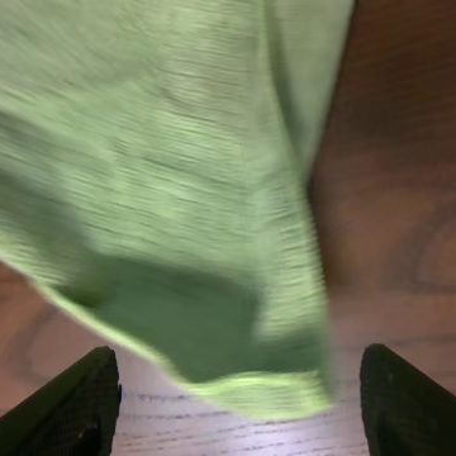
Operator: Please say which way the tagged lime-green cloth at (88,131) must be moved horizontally for it to be centred in this photo.
Robot: right
Operator: So if the arm pushes the gripper 30 centimeters forward, do the fingertips end up past the tagged lime-green cloth at (88,131) or not? Reply YES or NO.
Robot: YES
